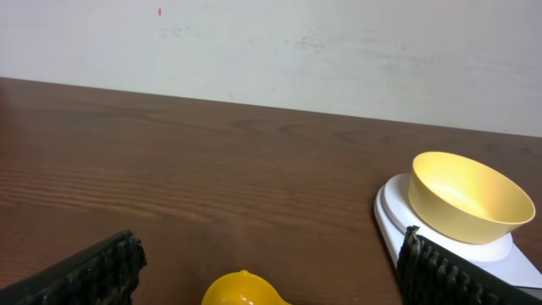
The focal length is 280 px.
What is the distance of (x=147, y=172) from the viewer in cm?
37.3

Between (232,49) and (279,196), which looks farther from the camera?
(232,49)

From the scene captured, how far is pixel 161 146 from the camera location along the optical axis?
0.431 m

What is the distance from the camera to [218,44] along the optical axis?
54.7 cm

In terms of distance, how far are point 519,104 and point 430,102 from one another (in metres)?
0.208

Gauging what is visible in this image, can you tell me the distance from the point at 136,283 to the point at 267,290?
0.150 meters

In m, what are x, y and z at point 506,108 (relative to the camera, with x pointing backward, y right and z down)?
(-0.626, 0.537, -0.101)

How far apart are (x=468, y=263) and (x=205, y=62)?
1.873ft

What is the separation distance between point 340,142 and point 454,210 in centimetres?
27.1

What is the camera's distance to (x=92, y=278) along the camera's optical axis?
7.1cm

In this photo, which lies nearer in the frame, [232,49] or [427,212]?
[427,212]

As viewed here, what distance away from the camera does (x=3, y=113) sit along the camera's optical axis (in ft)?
1.486

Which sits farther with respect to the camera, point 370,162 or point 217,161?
point 370,162

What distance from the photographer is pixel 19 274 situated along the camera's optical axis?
0.775 feet

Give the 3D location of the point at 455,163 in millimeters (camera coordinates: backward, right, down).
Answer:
(-341, 227, 14)

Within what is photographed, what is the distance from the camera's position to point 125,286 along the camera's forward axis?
0.086 m

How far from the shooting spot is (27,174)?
342 millimetres
